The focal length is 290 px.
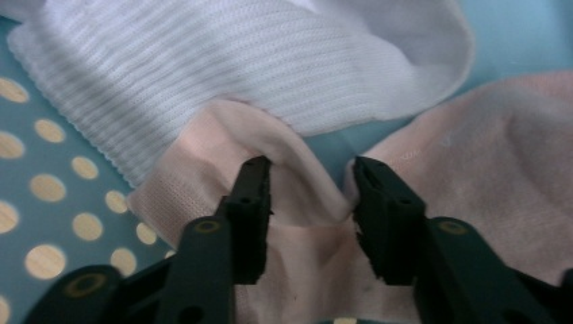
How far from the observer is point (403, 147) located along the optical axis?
0.326 ft

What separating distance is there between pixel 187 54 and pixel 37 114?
0.05 metres

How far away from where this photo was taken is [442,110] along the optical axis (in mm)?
96

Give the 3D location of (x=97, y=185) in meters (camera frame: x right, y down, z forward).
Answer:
(-0.062, 0.008, 0.097)

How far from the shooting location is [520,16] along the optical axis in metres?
0.11

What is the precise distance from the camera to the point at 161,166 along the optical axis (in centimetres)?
10.4

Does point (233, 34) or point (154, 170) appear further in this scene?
point (154, 170)

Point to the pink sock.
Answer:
(307, 196)

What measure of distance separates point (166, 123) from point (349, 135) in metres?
0.06

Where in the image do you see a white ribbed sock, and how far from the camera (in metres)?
(257, 66), 0.086 metres

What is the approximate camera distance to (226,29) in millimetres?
82

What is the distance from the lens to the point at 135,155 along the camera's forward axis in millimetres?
107

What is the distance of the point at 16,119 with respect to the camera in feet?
0.28

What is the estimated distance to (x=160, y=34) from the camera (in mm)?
87

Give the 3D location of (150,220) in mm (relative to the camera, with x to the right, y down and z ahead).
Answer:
(-48, 21, 104)

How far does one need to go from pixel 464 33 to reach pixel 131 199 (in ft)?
0.39

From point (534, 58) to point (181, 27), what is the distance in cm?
12.7
